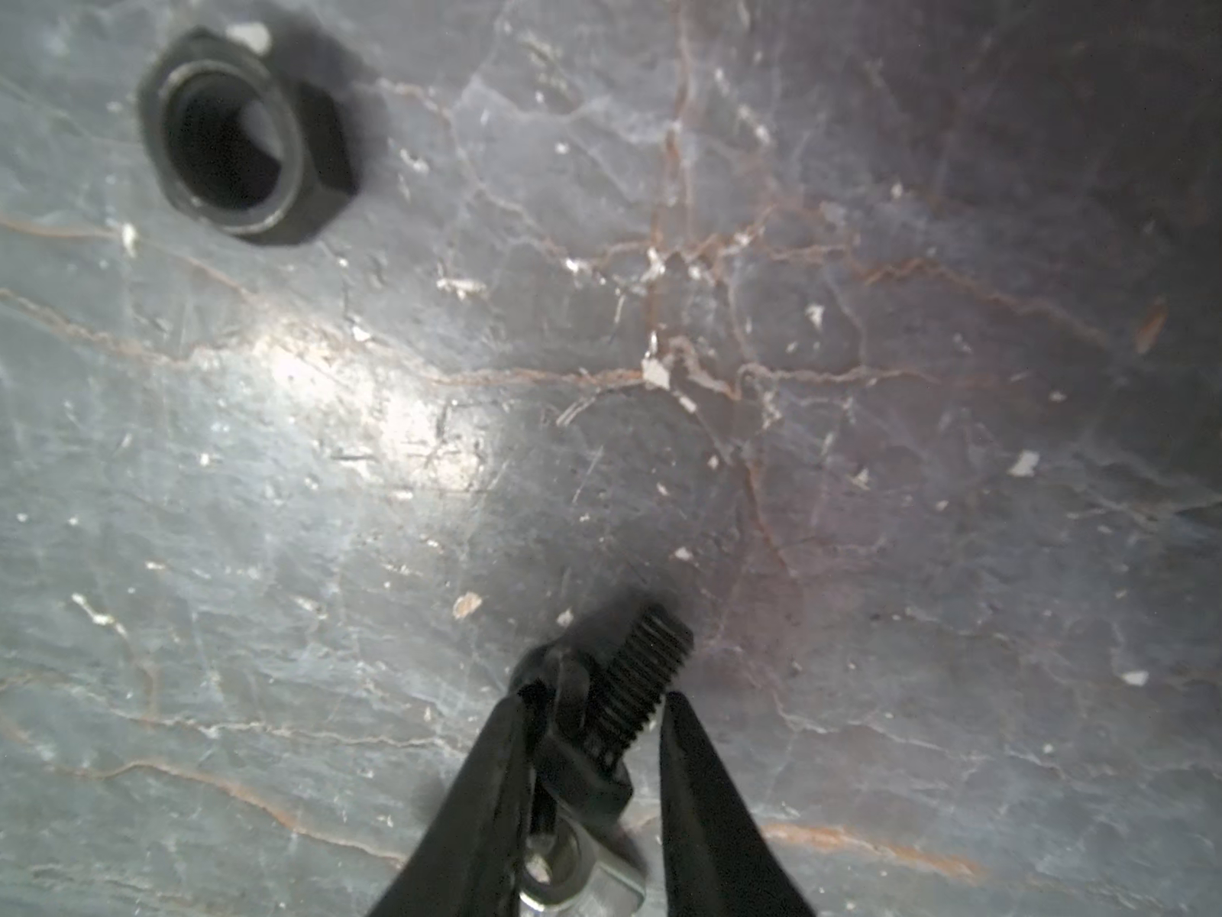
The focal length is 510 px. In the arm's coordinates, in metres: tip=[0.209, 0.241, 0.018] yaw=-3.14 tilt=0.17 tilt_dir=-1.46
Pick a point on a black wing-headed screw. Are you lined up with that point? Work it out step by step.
Black wing-headed screw: at (641, 675)
Going straight down, the gripper lands at: (599, 737)
Offset right in the image ~ 0.007 m
Offset up in the image ~ 0.011 m
Image right, in the arm's axes = (cos(yaw), sin(yaw)) = (cos(-3.14), sin(-3.14)) = (-1.000, -0.002)
Image up, in the arm's axes = (-sin(yaw), cos(yaw)) = (0.002, -1.000)
Move = offset right * image right + offset up * image up = 0.007 * (-1.000, -0.002) + 0.011 * (0.002, -1.000) = (-0.007, -0.011) m
Target = tip + move = (0.209, 0.241) + (-0.007, -0.011) = (0.202, 0.230) m
Distance to move = sqrt((-0.007)**2 + (-0.011)**2) = 0.013 m
Lined up (within 0.02 m)? 0.013 < 0.02, so yes
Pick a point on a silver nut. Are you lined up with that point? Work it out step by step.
Silver nut: at (573, 864)
Going straight down, the gripper lands at: (599, 737)
Offset right in the image ~ -0.005 m
Offset up in the image ~ -0.033 m
Image right, in the arm's axes = (cos(yaw), sin(yaw)) = (cos(-3.14), sin(-3.14)) = (-1.000, -0.002)
Image up, in the arm's axes = (-sin(yaw), cos(yaw)) = (0.002, -1.000)
Move = offset right * image right + offset up * image up = -0.005 * (-1.000, -0.002) + (-0.033) * (0.002, -1.000) = (0.005, 0.033) m
Target = tip + move = (0.209, 0.241) + (0.005, 0.033) = (0.214, 0.274) m
Distance to move = sqrt(0.005**2 + 0.033**2) = 0.033 m
Lined up (within 0.02 m)? 0.033 >= 0.02, so no
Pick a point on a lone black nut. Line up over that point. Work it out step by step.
Lone black nut: at (244, 136)
Going straight down, the gripper lands at: (599, 737)
Offset right in the image ~ -0.050 m
Offset up in the image ~ 0.093 m
Image right, in the arm's axes = (cos(yaw), sin(yaw)) = (cos(-3.14), sin(-3.14)) = (-1.000, -0.002)
Image up, in the arm's axes = (-sin(yaw), cos(yaw)) = (0.002, -1.000)
Move = offset right * image right + offset up * image up = -0.050 * (-1.000, -0.002) + 0.093 * (0.002, -1.000) = (0.050, -0.093) m
Target = tip + move = (0.209, 0.241) + (0.050, -0.093) = (0.259, 0.148) m
Distance to move = sqrt(0.050**2 + (-0.093)**2) = 0.106 m
Lined up before moving (within 0.02 m)? 0.106 >= 0.02, so no
